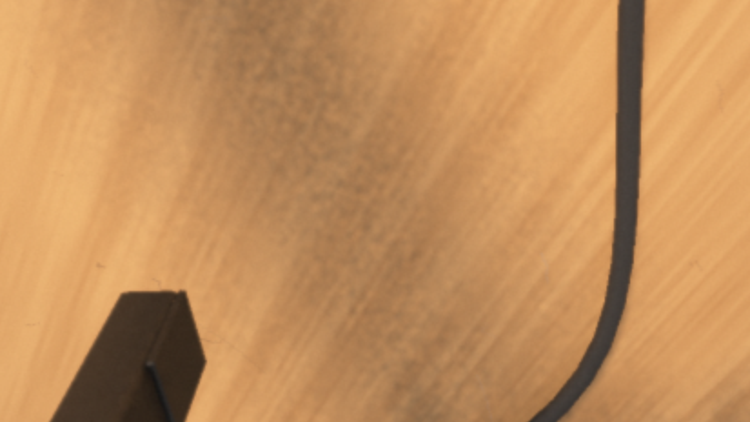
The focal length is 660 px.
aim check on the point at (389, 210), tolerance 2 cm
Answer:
No
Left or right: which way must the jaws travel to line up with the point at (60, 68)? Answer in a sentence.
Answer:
That's left.
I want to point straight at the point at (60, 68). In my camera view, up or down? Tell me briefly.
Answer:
Up in the wrist-cam view.
